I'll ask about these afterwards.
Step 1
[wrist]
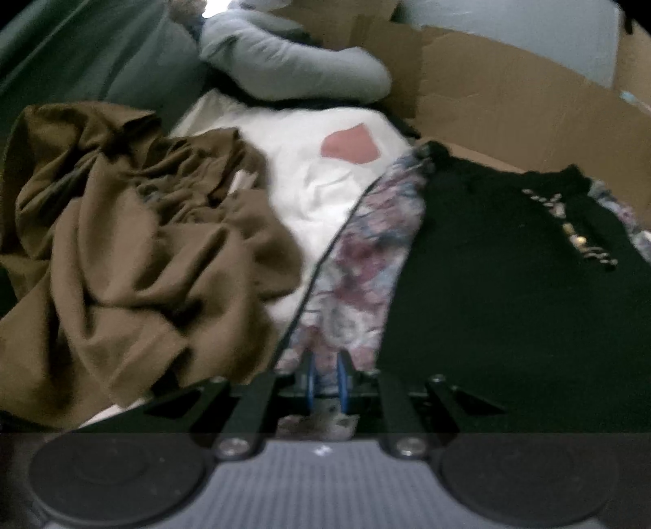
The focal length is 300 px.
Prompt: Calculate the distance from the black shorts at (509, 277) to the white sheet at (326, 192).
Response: Approximately 18.7 cm.

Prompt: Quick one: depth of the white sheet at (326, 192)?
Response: Close to 28.0 cm.

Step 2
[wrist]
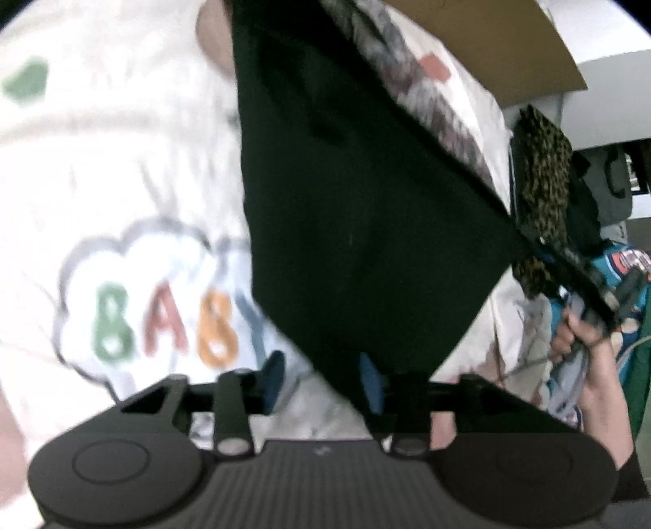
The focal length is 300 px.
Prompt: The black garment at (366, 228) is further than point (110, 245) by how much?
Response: Roughly 9.5 cm.

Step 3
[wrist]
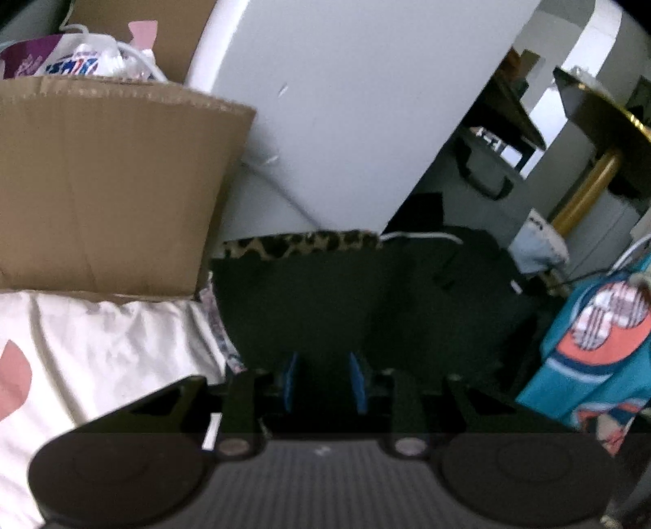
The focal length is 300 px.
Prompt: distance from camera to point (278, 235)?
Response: 27.7 cm, roughly.

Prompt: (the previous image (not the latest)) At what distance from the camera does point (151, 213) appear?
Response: 15.5 cm.

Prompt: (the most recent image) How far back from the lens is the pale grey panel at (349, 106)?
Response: The pale grey panel at (349, 106) sits about 21.4 cm away.

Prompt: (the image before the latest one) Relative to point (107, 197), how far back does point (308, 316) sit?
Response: 6.8 cm.

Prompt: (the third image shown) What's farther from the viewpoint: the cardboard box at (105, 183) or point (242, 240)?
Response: point (242, 240)

